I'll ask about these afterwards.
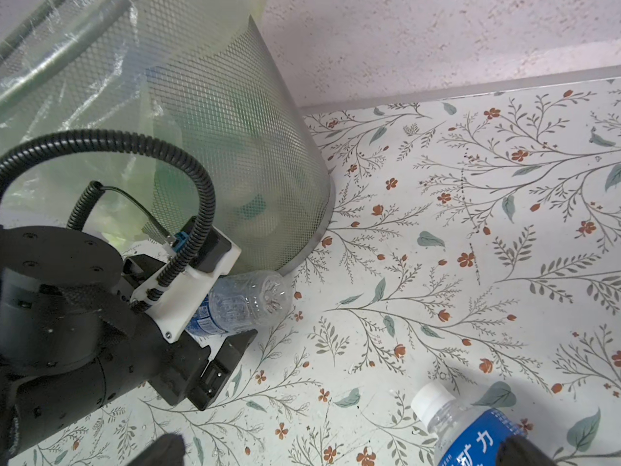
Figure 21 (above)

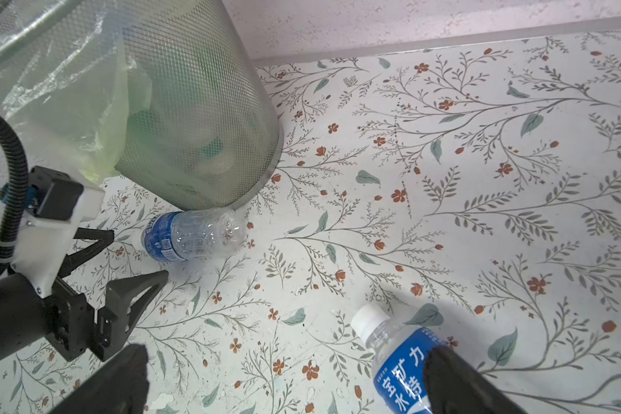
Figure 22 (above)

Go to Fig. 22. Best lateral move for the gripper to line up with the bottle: left.
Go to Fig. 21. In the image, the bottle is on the right.
